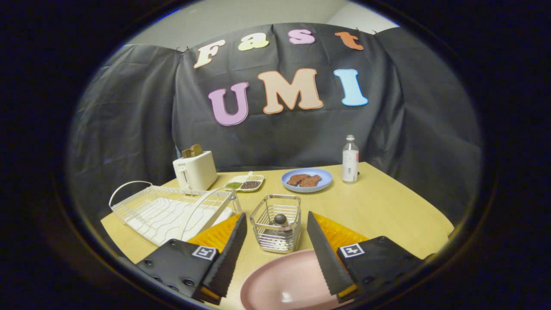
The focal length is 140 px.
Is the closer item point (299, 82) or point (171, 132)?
point (299, 82)

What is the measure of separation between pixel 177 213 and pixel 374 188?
2.288ft

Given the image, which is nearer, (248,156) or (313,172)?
(313,172)

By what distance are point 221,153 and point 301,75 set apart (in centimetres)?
80.4

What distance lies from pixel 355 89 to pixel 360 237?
0.938m

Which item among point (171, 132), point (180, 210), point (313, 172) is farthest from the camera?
point (171, 132)

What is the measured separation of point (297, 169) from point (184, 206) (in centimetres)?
51.0

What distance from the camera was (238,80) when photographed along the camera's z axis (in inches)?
30.34

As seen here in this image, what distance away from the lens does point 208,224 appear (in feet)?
0.703

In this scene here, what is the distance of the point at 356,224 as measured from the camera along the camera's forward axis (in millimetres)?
282

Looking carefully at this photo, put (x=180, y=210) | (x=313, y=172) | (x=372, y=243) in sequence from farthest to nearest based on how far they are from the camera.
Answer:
(x=313, y=172), (x=180, y=210), (x=372, y=243)

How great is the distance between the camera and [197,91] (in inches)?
31.53

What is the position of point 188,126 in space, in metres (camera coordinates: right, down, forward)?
(-0.679, -0.298, 0.889)

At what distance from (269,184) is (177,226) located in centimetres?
41.0

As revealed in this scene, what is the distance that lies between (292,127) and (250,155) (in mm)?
341

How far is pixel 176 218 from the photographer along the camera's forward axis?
316 mm

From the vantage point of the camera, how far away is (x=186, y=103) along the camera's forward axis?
82.1 cm

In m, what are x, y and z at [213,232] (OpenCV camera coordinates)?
(-0.053, 0.068, 0.093)

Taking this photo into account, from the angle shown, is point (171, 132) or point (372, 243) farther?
point (171, 132)

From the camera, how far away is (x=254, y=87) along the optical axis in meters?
0.776

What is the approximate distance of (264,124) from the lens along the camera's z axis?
84.2 cm

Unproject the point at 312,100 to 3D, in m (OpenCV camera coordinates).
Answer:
(0.207, -0.410, 0.760)

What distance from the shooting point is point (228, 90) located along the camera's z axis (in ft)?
2.612
